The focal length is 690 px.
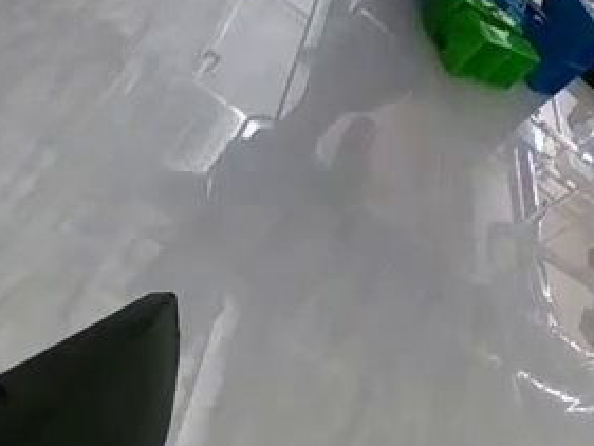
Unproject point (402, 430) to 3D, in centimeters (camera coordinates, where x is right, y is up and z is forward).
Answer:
(3.7, -7.2, 23.9)

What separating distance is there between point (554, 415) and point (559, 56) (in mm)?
290

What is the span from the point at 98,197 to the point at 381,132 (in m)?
0.170

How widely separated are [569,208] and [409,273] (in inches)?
7.35

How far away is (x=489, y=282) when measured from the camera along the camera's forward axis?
326mm

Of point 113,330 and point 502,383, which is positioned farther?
point 502,383

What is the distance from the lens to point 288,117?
30.5 cm

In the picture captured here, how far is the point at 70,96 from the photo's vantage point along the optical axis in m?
0.236

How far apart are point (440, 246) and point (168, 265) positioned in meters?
0.147

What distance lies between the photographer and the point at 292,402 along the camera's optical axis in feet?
0.717

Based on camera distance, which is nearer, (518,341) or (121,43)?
(121,43)

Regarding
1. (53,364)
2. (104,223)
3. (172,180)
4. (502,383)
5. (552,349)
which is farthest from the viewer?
(552,349)

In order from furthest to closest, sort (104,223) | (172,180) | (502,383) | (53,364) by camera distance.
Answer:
(502,383)
(172,180)
(104,223)
(53,364)

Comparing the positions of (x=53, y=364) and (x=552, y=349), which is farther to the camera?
(x=552, y=349)

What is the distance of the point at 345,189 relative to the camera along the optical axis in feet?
0.983

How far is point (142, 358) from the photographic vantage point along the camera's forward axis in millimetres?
89

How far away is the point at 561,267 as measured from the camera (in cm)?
37.7

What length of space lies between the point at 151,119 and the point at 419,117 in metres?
0.176

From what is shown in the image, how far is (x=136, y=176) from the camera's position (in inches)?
9.18

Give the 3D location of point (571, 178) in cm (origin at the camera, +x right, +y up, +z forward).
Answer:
(18.7, 3.0, 45.6)

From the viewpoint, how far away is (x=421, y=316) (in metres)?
0.281

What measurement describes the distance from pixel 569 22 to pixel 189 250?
0.372 metres

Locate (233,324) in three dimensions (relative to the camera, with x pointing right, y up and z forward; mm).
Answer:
(-20, -33, 222)
